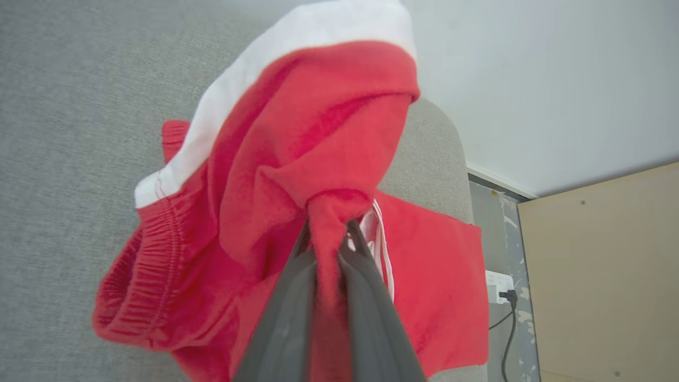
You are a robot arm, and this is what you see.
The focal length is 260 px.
distance from camera to the point at 90,19 (centimetres): 14.9
the point at 77,260 to the point at 130,202 straight line (centimetres): 3.8
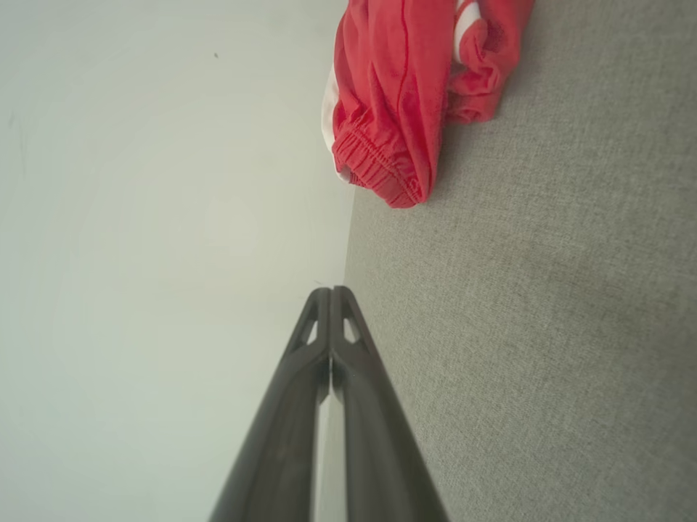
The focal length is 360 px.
distance from camera to the point at 443,29 (centimetres): 15.6
the point at 554,136 to the point at 535,464 straight line (centimetres): 13.8
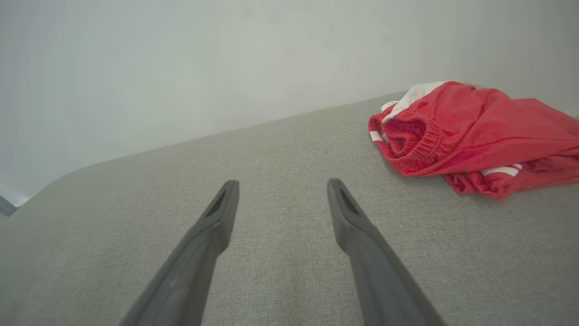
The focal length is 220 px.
distance from camera to the point at 248,80 (centimetres): 60.2
the point at 248,80 to the point at 270,141 straight line (centimetres): 31.9
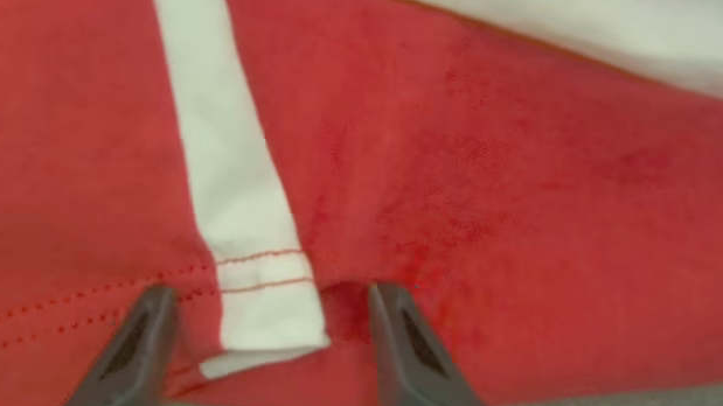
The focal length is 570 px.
distance from camera to the point at 645,340 (centimetres): 10.3
the point at 251,331 to the point at 645,340 straight line (centimetres): 6.8
